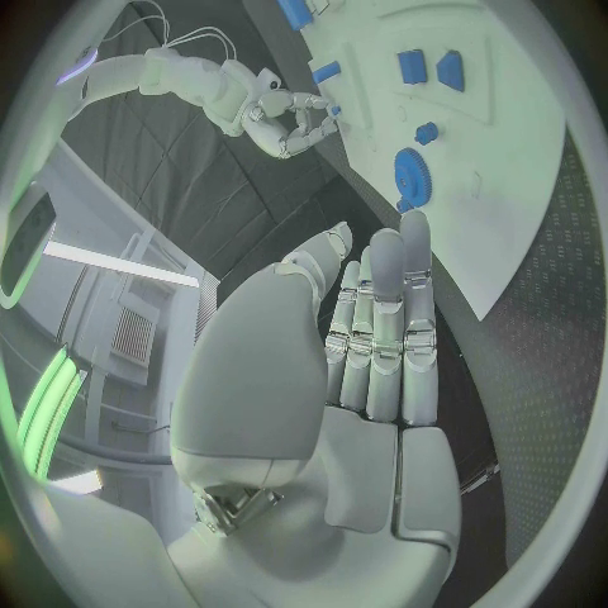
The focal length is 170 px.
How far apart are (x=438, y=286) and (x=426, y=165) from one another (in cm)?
17.2

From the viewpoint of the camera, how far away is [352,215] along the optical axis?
0.909 m

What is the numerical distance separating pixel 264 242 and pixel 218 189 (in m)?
0.488

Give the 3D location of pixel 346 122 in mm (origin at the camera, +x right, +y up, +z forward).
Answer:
(74, 278, 252)

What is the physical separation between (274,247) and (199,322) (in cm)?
96.3

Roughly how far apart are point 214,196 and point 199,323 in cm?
96.9

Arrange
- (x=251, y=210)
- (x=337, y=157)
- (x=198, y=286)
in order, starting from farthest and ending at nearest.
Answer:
1. (x=198, y=286)
2. (x=251, y=210)
3. (x=337, y=157)

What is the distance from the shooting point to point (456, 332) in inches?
9.19

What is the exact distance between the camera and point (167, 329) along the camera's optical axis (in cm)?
159.7

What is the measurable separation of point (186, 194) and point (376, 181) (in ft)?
3.943

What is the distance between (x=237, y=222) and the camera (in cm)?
118.7

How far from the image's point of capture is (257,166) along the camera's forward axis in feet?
3.119

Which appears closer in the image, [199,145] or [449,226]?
[449,226]

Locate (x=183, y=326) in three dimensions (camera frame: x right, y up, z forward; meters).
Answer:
(-1.318, -0.178, 1.546)

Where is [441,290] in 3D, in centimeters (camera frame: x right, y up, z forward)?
(22.9, 2.0, 24.2)

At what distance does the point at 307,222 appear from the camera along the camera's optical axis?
3.651 ft

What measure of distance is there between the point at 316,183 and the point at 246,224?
22.86 inches

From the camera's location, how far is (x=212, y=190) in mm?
959

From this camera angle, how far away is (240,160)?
0.888 m

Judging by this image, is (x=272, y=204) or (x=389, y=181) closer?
(x=389, y=181)

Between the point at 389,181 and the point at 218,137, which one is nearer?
the point at 389,181

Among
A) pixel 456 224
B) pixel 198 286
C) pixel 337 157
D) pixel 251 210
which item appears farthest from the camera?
pixel 198 286

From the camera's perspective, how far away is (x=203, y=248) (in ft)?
4.028
